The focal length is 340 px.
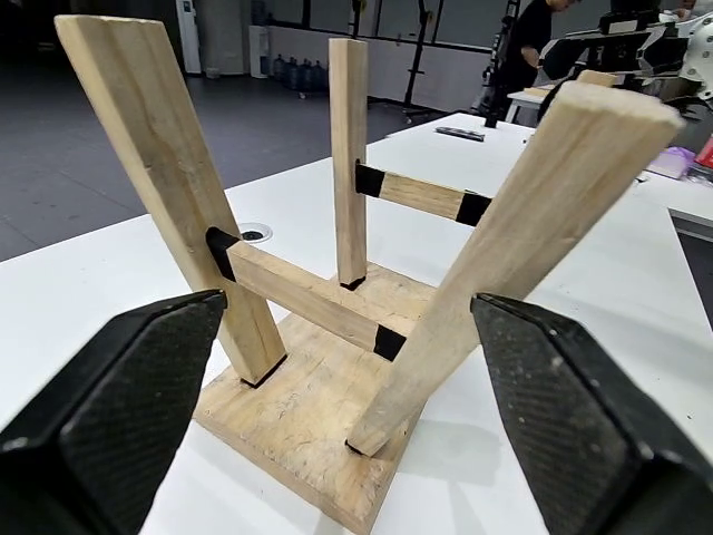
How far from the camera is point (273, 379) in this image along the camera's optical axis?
0.239m

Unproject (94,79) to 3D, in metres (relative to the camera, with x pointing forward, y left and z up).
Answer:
(0.112, 0.088, 0.069)

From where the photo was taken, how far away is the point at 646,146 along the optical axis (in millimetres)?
65

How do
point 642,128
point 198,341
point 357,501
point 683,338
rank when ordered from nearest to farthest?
1. point 642,128
2. point 198,341
3. point 357,501
4. point 683,338

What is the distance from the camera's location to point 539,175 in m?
0.074

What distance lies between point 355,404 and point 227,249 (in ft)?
0.440

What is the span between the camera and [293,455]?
0.200 meters

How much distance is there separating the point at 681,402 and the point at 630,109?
0.364m

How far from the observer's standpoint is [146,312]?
71 millimetres

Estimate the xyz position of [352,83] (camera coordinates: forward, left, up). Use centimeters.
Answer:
(21.4, 0.3, 12.9)

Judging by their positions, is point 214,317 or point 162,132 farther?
point 162,132

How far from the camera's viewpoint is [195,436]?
0.762 ft

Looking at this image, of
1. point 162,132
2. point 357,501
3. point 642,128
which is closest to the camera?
point 642,128

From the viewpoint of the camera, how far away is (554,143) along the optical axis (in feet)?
0.228

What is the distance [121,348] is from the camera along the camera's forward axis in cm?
6.0

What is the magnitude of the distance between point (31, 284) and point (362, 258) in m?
0.329

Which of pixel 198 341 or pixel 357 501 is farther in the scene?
pixel 357 501

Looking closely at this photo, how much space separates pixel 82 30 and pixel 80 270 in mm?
337

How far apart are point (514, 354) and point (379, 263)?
37.0 cm

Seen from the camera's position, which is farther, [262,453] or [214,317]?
[262,453]

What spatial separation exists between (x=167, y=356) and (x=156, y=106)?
0.355 feet

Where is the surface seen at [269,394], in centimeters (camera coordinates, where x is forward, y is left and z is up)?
(22.9, 6.0, -7.4)

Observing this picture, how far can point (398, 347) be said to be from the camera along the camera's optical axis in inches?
5.28
